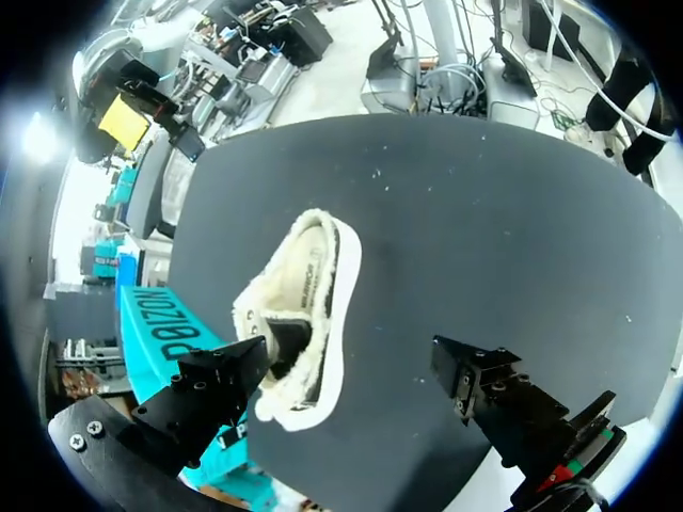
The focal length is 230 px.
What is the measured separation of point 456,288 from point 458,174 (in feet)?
0.406

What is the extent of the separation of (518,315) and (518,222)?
0.094m

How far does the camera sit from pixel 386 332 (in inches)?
9.07

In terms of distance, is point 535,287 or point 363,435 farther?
point 363,435

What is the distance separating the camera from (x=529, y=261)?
173 millimetres

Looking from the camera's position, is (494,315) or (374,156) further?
(374,156)

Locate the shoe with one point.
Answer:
[305,309]

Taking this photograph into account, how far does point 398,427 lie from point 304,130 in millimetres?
443

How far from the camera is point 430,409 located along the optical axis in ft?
0.650

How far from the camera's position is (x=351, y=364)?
0.797 ft

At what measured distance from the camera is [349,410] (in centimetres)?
23.7

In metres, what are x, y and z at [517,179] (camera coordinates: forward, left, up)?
(0.183, -0.185, 0.090)

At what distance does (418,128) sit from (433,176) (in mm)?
74

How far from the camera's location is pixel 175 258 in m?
0.473

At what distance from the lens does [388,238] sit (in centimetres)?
24.0

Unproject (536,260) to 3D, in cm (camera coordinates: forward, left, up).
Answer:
(17.0, -19.0, 0.2)

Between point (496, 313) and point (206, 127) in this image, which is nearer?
point (496, 313)

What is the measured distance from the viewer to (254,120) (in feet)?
4.894
